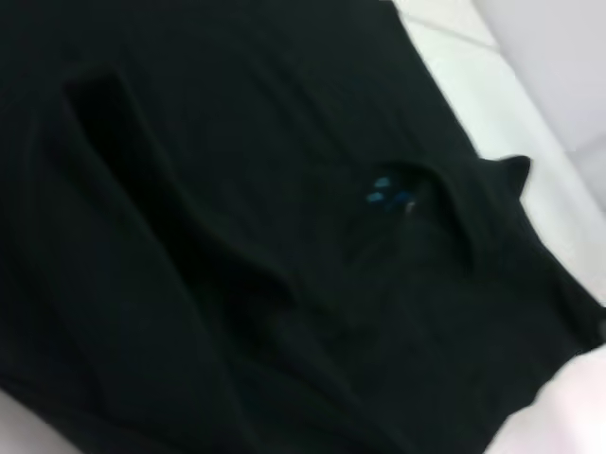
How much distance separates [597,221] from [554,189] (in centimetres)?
10.7

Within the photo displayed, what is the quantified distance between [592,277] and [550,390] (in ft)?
0.831

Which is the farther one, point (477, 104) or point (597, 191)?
point (597, 191)

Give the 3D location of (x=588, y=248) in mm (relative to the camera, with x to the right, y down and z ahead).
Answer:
(334, 20, 667)

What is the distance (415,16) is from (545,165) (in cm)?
24.8

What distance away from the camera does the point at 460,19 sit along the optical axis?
2.590 ft

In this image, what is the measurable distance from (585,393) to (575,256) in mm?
201

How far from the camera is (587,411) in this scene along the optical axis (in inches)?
17.46

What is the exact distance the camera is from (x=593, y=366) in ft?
1.628

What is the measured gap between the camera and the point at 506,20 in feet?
2.859

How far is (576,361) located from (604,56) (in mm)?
515

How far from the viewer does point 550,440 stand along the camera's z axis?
1.254 ft

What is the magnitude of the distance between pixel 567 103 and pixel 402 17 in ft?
1.146

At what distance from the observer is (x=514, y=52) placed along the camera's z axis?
87.1cm

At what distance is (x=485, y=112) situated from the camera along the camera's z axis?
2.173 feet

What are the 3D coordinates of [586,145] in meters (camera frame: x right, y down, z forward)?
(0.412, -0.122, 0.829)

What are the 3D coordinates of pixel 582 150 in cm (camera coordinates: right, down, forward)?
(40.9, -11.5, 83.3)

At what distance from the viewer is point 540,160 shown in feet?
2.373

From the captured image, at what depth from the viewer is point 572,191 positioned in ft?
2.450
